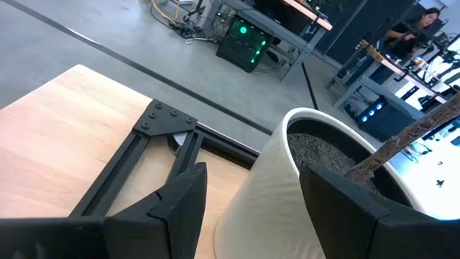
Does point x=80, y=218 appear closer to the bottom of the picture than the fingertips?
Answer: Yes
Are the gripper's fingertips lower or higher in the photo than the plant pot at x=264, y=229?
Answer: Higher
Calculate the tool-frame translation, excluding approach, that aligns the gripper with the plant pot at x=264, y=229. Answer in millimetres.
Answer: Right 11mm, then down 56mm
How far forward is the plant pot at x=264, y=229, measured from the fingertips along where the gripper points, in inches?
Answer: 1in
